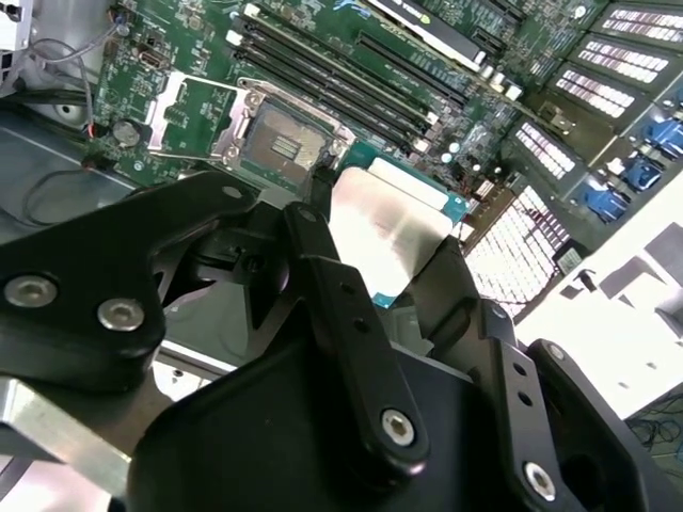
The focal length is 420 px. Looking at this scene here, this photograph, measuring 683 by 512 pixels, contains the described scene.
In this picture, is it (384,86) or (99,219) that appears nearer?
(99,219)

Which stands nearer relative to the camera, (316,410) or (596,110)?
(316,410)

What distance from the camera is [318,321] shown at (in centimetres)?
8.3

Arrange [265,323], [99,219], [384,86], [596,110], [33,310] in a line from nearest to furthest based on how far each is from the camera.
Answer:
[33,310] → [99,219] → [265,323] → [596,110] → [384,86]

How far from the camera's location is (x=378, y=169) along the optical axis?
0.489 feet

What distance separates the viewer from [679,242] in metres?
0.324

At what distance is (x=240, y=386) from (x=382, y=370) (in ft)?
0.080

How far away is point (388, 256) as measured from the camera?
5.91 inches

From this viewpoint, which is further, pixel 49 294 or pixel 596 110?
pixel 596 110

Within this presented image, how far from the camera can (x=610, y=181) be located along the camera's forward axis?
21.6 cm

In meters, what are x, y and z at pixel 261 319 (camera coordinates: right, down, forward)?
(-0.020, 0.017, 0.110)

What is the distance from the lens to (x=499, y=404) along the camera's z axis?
84mm

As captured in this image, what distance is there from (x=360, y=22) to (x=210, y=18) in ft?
0.329

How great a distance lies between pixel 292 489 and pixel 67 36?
34.7 centimetres

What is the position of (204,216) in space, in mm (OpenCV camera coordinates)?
(-31, -8, 97)

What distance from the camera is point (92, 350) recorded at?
6.1cm

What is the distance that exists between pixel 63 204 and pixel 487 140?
1.029 feet

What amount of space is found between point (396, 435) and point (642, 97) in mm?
228

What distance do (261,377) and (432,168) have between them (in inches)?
11.44

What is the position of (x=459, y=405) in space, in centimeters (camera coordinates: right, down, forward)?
(2.4, 3.1, 8.6)

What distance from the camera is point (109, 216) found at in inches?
3.31

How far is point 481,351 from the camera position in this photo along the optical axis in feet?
0.345

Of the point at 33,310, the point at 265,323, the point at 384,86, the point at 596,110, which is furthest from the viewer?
the point at 384,86
